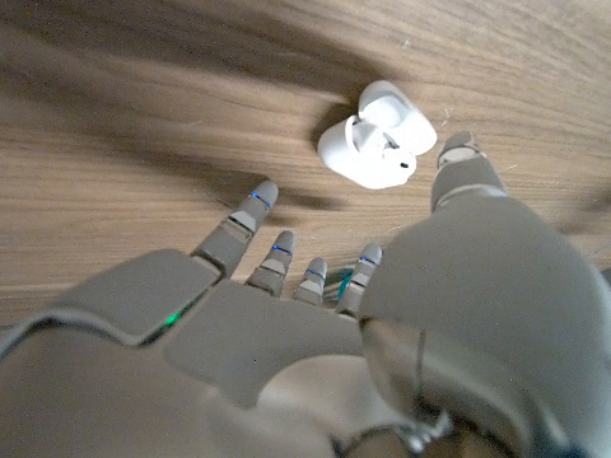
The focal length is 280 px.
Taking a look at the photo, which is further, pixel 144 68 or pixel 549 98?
pixel 549 98

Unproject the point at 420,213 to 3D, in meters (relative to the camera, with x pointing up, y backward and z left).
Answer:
(0.014, -0.271, -0.113)

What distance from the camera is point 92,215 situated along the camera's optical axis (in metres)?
0.194

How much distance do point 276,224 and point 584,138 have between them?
0.864 ft

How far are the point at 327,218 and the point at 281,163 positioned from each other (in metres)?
0.076

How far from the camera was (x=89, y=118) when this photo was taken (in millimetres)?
142

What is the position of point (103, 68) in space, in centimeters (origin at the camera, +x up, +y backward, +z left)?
(6.2, -12.5, 8.3)

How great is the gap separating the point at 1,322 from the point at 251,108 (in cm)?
33.0

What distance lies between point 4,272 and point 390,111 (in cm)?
29.3

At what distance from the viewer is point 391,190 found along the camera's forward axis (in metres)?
0.231

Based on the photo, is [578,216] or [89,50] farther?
[578,216]

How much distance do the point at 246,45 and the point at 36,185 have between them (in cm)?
13.9

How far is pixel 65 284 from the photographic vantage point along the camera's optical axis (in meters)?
0.254

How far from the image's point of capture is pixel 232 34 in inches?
4.84

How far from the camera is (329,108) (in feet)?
0.520

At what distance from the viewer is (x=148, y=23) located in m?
0.115

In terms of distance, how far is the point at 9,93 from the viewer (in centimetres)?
12.8

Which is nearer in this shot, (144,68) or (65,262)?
(144,68)

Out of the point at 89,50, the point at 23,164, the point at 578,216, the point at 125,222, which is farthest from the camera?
the point at 578,216

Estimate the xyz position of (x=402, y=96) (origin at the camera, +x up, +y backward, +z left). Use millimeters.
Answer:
(63, -145, -51)

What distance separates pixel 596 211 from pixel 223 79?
18.94 inches

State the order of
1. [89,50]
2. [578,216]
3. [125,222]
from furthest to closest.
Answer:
[578,216] → [125,222] → [89,50]

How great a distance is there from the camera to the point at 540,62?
0.157 meters
